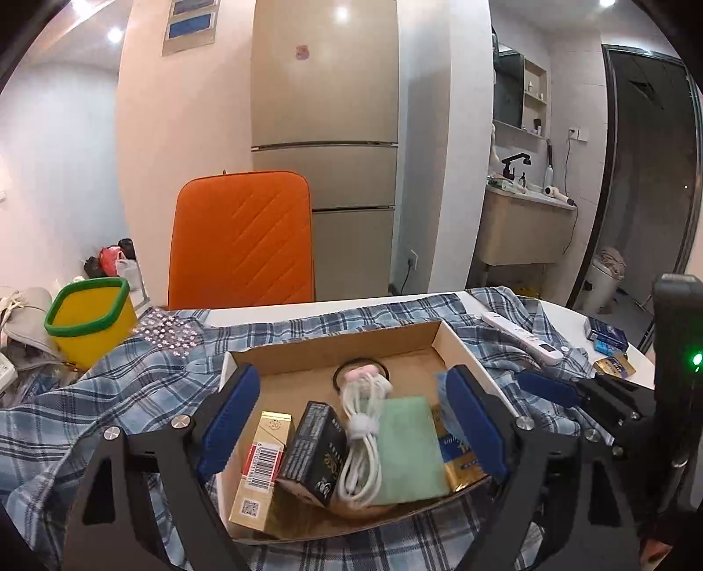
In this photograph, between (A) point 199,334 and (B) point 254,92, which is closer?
(A) point 199,334

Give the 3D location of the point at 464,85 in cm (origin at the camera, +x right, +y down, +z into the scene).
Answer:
(48.0, -87.5, 80.7)

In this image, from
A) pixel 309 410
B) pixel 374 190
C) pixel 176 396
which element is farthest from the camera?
pixel 374 190

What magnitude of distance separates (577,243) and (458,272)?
1.033m

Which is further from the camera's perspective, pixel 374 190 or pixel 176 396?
pixel 374 190

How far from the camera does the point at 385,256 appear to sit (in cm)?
107.7

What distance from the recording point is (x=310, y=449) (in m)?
0.141

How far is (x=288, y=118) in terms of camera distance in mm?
734

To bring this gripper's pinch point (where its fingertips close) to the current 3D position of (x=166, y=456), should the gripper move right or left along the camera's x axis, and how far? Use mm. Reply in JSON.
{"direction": "left", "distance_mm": 53}

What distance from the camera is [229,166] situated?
46.82 inches

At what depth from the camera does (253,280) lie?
0.542 meters

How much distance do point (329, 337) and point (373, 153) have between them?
798mm

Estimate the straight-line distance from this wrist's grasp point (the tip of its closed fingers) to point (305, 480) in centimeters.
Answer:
7.4

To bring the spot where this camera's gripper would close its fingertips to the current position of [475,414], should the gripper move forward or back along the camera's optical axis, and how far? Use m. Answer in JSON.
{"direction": "back", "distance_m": 0.045}

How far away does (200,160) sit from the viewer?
3.708 ft

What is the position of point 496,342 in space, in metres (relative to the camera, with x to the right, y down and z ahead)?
(0.189, 0.063, 0.310)

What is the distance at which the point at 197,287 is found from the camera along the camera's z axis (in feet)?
1.821

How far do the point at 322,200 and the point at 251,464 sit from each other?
88.6 cm

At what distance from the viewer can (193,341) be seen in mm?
297

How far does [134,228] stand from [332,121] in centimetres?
131.6

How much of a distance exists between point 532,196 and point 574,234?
0.623 metres

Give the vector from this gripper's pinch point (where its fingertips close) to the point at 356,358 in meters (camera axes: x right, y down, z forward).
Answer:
(0.007, 0.035, 0.157)

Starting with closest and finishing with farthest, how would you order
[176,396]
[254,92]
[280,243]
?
[176,396]
[280,243]
[254,92]

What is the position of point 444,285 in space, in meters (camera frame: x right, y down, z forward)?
(0.481, -0.042, 1.319)

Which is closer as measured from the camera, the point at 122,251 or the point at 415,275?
the point at 415,275

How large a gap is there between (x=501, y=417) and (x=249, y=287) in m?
0.547

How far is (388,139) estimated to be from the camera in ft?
2.741
